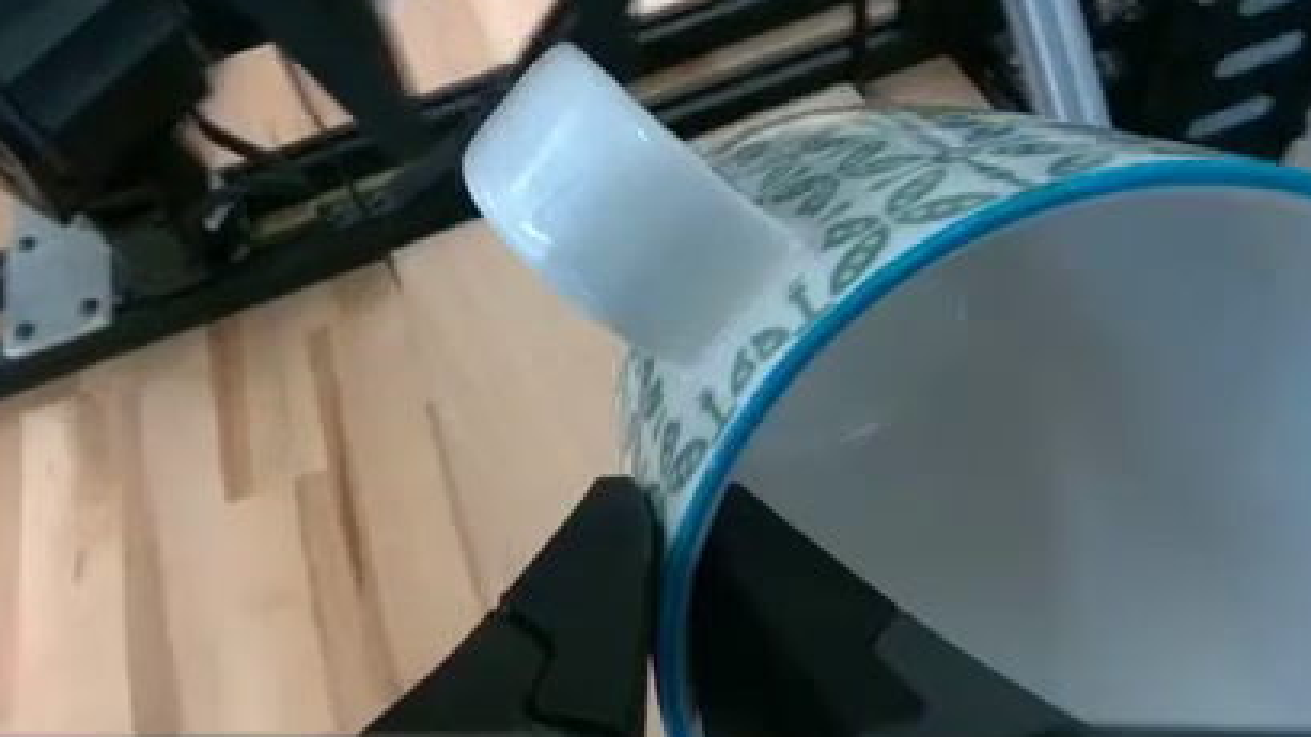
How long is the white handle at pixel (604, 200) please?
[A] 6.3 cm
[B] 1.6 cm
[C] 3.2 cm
[C]
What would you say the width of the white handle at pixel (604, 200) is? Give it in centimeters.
1.9 cm
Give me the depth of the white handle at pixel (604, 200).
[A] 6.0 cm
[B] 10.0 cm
[B]
